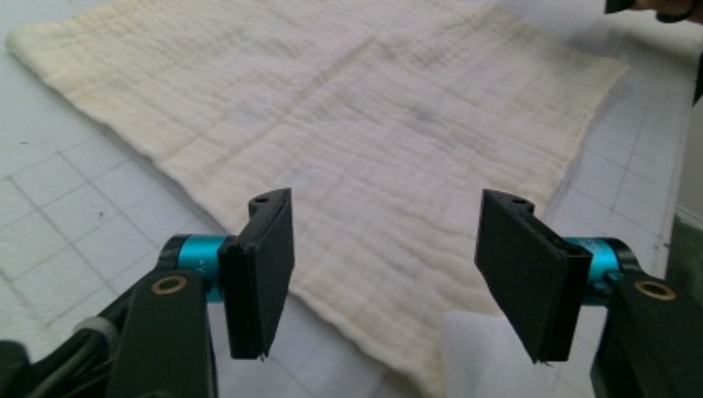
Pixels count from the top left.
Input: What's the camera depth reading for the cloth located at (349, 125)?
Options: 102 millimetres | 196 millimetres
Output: 196 millimetres
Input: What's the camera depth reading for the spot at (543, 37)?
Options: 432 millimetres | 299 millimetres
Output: 299 millimetres
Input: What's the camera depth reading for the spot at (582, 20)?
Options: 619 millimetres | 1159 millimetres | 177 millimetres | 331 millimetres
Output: 331 millimetres
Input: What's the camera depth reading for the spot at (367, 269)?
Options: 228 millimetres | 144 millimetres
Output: 144 millimetres
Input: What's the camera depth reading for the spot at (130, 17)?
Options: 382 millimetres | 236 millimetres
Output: 236 millimetres
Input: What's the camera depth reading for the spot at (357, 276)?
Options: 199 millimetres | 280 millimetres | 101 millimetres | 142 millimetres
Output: 142 millimetres
